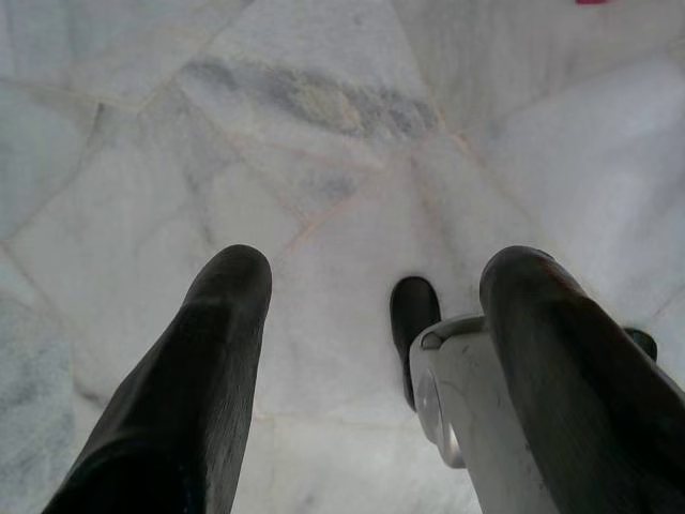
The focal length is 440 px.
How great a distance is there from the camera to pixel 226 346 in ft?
0.22

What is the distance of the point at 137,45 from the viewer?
65.7 cm

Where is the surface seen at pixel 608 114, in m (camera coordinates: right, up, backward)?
(0.376, 0.200, -0.606)

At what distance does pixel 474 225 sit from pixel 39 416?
0.72 m

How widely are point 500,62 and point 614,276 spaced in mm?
344

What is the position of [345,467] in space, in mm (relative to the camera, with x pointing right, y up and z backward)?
(5, -309, -632)

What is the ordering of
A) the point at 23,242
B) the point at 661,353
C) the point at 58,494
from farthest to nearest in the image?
the point at 23,242, the point at 661,353, the point at 58,494

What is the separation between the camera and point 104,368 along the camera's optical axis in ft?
2.17

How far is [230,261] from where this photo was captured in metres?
0.09

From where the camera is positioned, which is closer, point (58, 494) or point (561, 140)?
point (58, 494)

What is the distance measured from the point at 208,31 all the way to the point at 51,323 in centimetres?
50.7

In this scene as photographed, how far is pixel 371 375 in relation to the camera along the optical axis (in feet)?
2.06

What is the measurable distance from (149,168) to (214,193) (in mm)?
109

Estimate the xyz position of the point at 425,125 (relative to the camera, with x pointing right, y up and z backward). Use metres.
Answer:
(0.120, 0.187, -0.624)

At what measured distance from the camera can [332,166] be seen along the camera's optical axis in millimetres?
634

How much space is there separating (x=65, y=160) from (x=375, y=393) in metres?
0.59

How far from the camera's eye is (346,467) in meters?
0.63

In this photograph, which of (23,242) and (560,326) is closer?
(560,326)

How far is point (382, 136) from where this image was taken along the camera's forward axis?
0.63 m

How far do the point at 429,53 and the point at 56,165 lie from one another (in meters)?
0.59

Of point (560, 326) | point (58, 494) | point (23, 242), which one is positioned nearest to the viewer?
point (58, 494)

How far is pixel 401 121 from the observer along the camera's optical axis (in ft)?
2.06
